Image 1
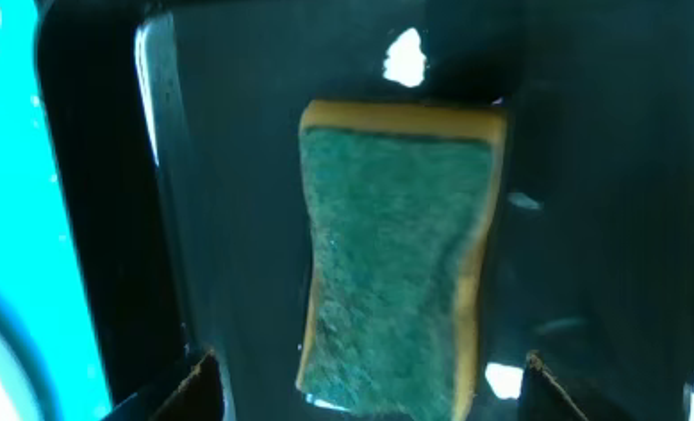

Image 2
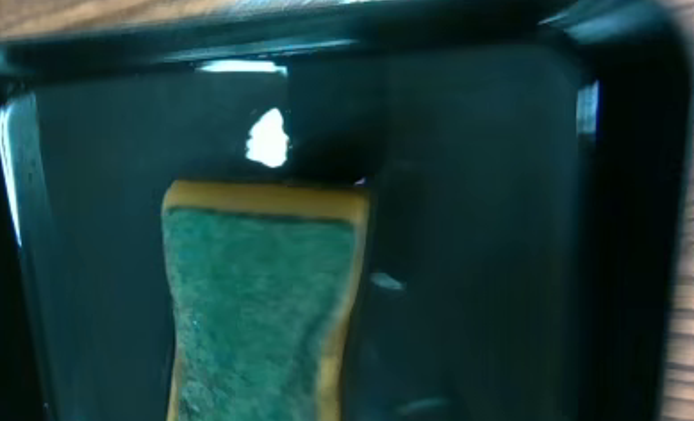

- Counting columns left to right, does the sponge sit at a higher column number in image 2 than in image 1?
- no
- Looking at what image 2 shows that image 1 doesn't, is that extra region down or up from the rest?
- up
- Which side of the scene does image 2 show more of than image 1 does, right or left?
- right
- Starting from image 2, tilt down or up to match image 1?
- down
